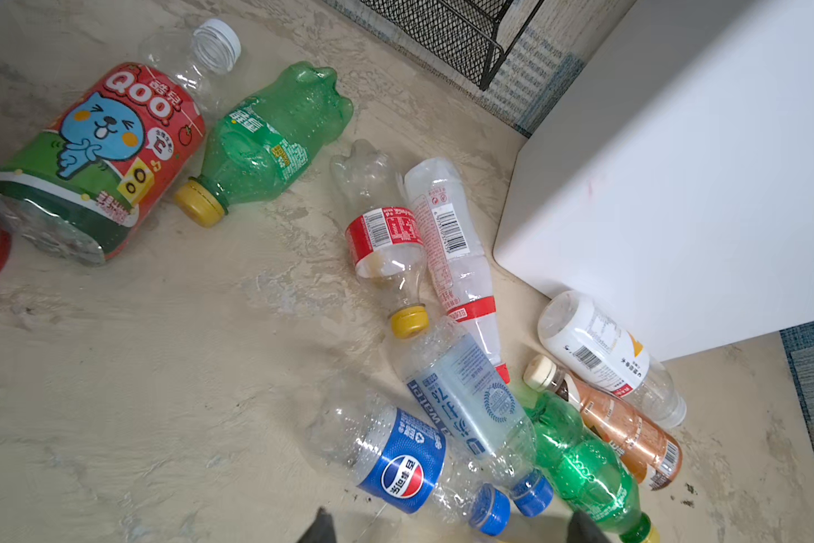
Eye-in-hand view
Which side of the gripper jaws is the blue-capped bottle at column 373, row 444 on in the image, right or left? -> left
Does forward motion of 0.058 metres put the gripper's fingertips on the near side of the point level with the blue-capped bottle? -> yes
